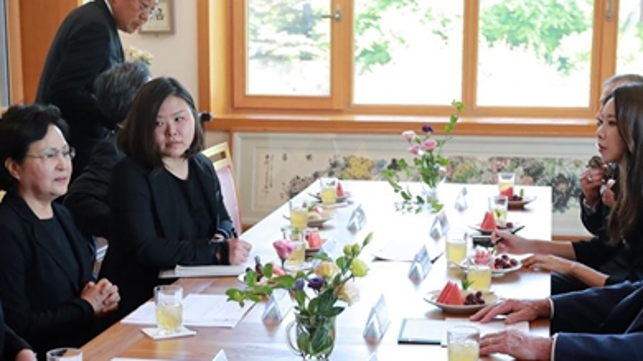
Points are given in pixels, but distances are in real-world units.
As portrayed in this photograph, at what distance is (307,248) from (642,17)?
3.86m

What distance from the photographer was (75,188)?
3803mm

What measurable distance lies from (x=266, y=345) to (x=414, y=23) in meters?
4.54

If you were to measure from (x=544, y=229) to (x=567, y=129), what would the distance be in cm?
241

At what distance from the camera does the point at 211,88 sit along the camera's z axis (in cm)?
651

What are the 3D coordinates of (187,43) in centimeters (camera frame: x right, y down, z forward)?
(-84, -86, 651)

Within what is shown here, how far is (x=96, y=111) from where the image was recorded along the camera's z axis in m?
4.37

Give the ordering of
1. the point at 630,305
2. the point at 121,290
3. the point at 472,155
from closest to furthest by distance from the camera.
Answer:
the point at 630,305 → the point at 121,290 → the point at 472,155

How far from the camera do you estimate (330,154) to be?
6.50 m

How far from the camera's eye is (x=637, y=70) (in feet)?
20.8

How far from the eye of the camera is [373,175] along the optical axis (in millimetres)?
6445

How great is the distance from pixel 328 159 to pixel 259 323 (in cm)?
405

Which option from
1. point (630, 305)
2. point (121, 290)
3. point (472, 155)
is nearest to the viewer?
point (630, 305)

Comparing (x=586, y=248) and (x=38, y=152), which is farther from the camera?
(x=586, y=248)

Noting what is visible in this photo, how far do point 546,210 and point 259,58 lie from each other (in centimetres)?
298

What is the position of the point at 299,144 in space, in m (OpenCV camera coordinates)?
(-0.14, -0.23, 6.50)

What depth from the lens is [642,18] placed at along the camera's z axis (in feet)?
20.7

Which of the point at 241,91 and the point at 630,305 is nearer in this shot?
the point at 630,305

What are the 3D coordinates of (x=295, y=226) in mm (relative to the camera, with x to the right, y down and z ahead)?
(-90, 161, 3642)

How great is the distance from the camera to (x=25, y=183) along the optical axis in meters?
2.84

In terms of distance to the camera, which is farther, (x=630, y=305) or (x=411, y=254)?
(x=411, y=254)

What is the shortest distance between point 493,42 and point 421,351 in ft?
14.8

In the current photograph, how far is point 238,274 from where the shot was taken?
3017 mm
